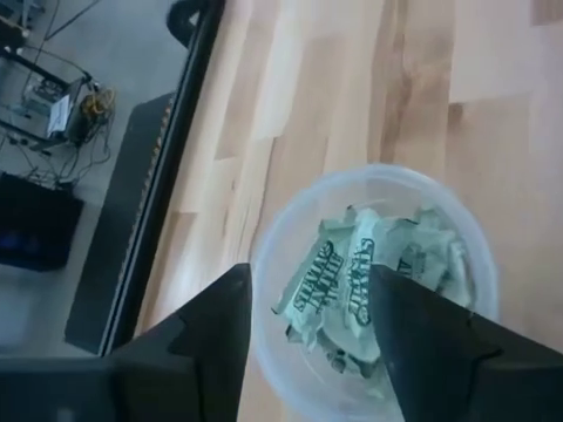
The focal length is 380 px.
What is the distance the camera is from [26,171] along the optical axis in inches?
118.60

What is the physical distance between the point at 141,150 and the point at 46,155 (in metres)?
1.368

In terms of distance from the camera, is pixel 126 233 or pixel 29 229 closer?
pixel 126 233

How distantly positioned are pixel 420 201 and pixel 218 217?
22.0cm

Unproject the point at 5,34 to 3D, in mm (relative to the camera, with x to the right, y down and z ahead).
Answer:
(-2024, -1292, 2736)

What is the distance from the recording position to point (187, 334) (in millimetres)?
65

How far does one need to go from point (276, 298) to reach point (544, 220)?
14.1 cm

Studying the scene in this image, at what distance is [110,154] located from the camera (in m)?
2.463

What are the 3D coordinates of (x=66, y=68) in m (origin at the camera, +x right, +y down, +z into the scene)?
(-1.850, -1.223, 3.221)

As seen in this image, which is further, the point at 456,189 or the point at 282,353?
the point at 456,189

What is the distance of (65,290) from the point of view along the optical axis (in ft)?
7.389

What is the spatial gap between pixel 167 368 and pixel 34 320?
9.421 feet

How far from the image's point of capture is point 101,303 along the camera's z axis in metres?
1.962

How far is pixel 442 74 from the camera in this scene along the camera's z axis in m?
0.254

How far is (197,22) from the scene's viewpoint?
45.3cm

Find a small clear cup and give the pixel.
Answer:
[270, 239]

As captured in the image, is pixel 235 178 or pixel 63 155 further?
pixel 63 155

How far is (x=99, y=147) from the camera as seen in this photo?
259.5 cm
